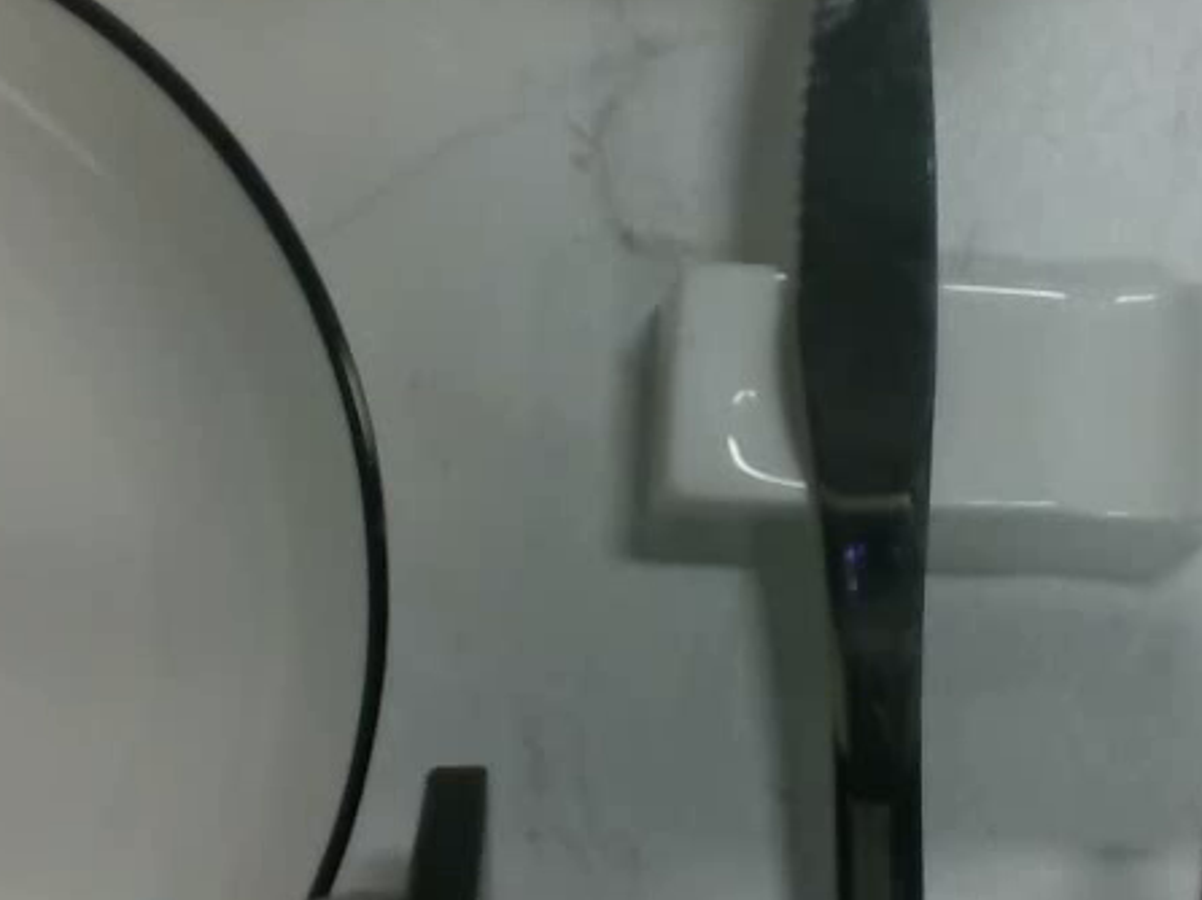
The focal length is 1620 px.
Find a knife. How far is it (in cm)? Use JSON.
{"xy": [869, 173], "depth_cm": 20.5}
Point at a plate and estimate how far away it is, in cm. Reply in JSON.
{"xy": [47, 553], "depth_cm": 20.8}
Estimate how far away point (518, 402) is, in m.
0.213
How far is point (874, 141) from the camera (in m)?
0.207
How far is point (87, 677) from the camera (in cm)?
20.6
